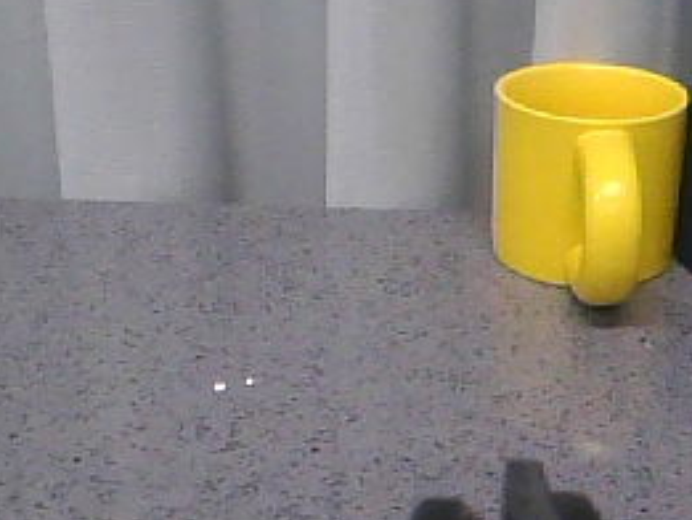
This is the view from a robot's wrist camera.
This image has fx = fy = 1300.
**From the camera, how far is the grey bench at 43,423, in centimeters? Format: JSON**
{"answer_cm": 50}

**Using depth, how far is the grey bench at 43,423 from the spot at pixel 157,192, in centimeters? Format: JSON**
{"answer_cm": 22}

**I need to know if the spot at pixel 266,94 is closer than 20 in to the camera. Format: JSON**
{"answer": false}

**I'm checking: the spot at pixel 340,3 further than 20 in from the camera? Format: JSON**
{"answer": true}

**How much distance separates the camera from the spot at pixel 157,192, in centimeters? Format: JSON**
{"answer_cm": 69}

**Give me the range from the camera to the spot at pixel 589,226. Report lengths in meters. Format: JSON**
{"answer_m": 0.53}

